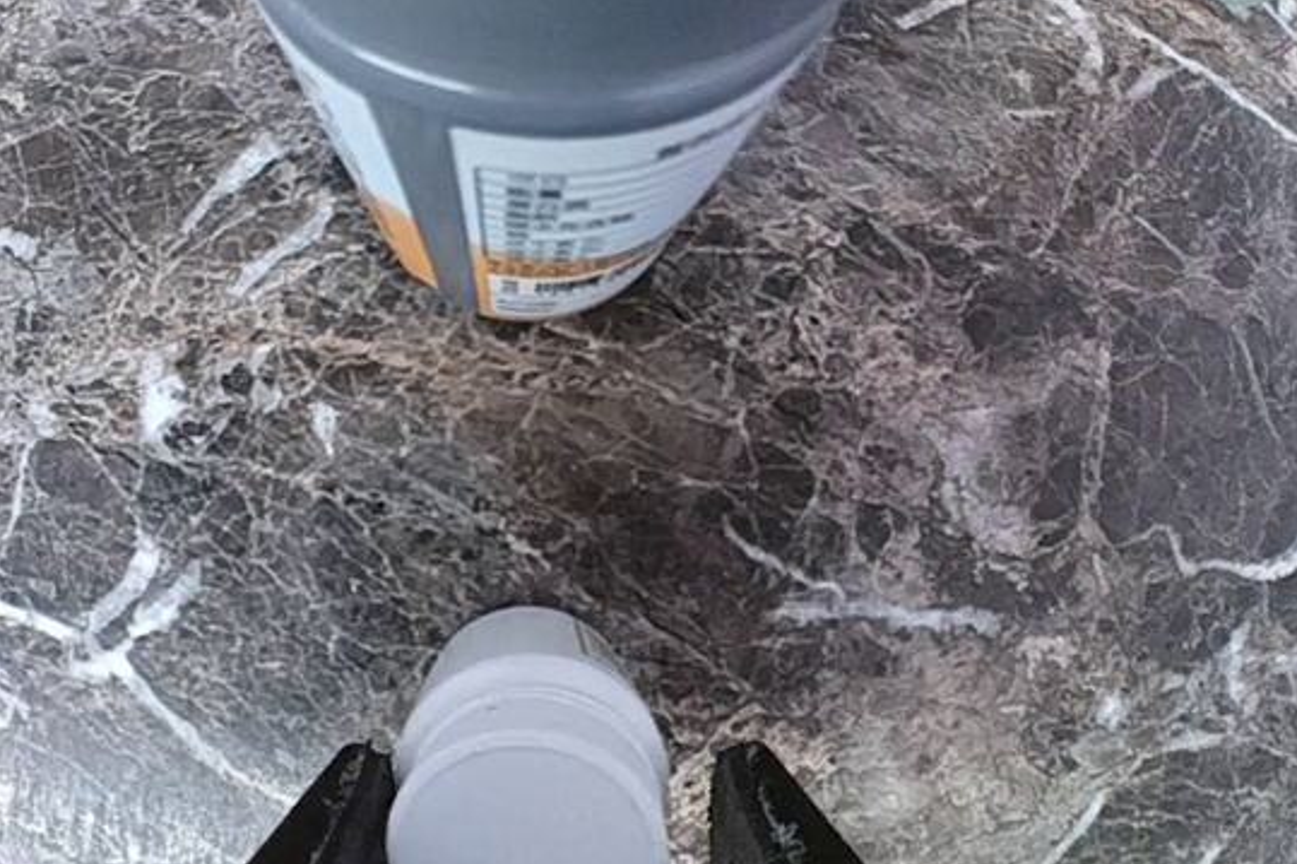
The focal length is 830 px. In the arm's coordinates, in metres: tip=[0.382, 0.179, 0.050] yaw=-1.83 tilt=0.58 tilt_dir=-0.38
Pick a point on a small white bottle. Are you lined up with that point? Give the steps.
Small white bottle: at (532, 761)
Going straight down, the gripper lands at: (552, 783)
Gap right in the picture ≈ -0.003 m
Gap up in the picture ≈ 0.012 m
Picture right, in the arm's axes = (cos(yaw), sin(yaw)) = (cos(-1.83), sin(-1.83)) = (-0.256, -0.967)
Picture up, in the arm's axes = (-sin(yaw), cos(yaw)) = (0.967, -0.256)
Move = gap right × picture right + gap up × picture up = -0.003 × (-0.256, -0.967) + 0.012 × (0.967, -0.256) = (0.012, 0.000) m
Goal = tip + move = (0.382, 0.179) + (0.012, 0.000) = (0.394, 0.179) m
Length of the move = √(0.012² + 0.000²) = 0.012 m
Lined up (within 0.02 m)? 0.012 < 0.02, so yes
